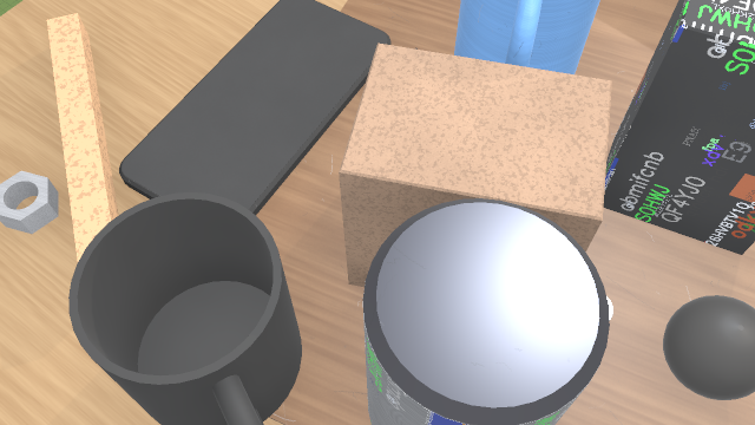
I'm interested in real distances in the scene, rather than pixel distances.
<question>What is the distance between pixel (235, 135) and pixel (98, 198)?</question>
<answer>0.074 metres</answer>
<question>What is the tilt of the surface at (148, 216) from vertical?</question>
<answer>0 deg</answer>
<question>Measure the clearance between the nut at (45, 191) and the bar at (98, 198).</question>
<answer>0.010 metres</answer>
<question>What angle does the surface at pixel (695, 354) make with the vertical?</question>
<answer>34 deg</answer>
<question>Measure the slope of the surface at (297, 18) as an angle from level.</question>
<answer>0 deg</answer>
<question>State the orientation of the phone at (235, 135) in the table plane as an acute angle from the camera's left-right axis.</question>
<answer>58 deg</answer>
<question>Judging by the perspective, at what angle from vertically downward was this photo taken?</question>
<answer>31 deg</answer>
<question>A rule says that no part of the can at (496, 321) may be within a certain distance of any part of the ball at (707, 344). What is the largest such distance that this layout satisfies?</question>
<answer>0.052 metres</answer>
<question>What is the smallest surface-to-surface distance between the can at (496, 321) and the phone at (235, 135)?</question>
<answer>0.092 metres</answer>
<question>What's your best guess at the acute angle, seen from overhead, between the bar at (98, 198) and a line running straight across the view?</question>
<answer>72 deg</answer>
